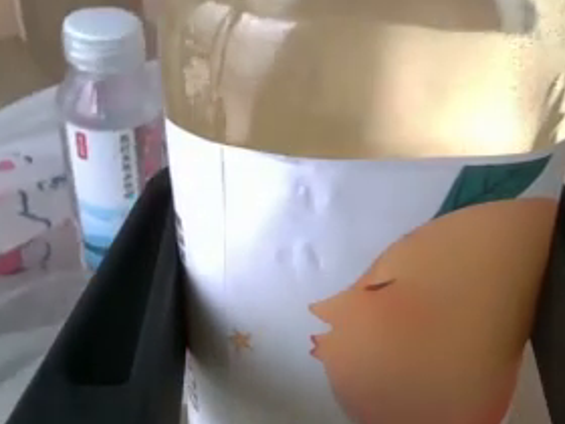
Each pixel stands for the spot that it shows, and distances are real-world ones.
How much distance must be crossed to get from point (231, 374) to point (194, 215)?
0.085ft

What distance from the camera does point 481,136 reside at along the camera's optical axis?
3.18 inches

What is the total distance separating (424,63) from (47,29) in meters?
0.728

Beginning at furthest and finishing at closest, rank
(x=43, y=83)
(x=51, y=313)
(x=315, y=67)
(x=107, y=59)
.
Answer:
1. (x=43, y=83)
2. (x=51, y=313)
3. (x=107, y=59)
4. (x=315, y=67)

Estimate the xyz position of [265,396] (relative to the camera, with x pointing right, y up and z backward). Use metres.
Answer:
(-0.002, -0.028, -0.099)

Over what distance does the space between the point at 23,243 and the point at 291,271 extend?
0.387 m

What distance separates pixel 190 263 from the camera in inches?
3.85

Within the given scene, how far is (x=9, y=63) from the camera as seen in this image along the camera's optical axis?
0.684 meters

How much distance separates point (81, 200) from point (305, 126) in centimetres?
31.5

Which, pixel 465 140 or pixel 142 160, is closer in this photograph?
pixel 465 140

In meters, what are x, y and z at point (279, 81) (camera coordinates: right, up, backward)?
(0.000, 0.016, -0.079)

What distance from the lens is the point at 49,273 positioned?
445 millimetres

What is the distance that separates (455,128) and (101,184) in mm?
305

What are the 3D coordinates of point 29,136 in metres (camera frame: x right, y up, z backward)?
(-0.148, 0.044, -0.385)

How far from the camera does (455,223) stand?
0.084 metres

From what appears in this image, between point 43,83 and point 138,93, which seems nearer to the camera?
point 138,93

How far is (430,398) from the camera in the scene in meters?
0.097

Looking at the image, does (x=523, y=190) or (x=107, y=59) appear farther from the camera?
(x=107, y=59)

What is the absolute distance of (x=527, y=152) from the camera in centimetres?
8.4

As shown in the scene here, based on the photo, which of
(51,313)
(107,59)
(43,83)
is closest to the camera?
(107,59)

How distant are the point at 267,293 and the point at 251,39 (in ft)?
0.111

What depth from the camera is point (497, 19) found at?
8.0 centimetres

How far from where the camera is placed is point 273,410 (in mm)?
99
